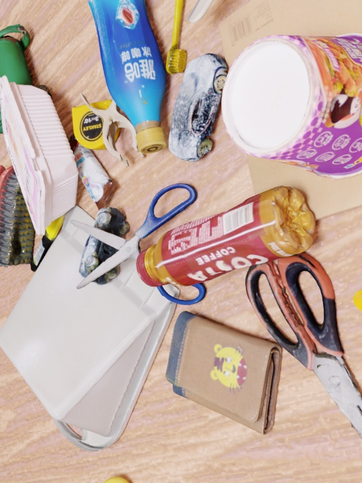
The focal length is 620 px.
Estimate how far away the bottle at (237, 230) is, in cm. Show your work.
Edges: (136, 265), (313, 213)
True span ≈ 16.7 cm
Apparent span = √((313 − 136)² + (265 − 213)²) = 184 px
Distance = focal length × true span / apparent span = 620 × 16.7 / 184 = 56.3 cm
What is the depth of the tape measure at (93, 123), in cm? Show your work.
Edges: (94, 102), (94, 150)
True span ≈ 5.7 cm
Apparent span = 150 − 102 = 48 px
Distance = focal length × true span / apparent span = 620 × 5.7 / 48 = 73.6 cm
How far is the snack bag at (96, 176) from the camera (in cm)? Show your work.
Edges: (69, 139), (109, 198)
True span ≈ 8.7 cm
Apparent span = √((109 − 69)² + (198 − 139)²) = 71 px
Distance = focal length × true span / apparent span = 620 × 8.7 / 71 = 76.0 cm
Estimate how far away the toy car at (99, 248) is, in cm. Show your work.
Edges: (114, 207), (96, 282)
True span ≈ 8.9 cm
Apparent span = √((114 − 96)² + (282 − 207)²) = 77 px
Distance = focal length × true span / apparent span = 620 × 8.9 / 77 = 71.7 cm
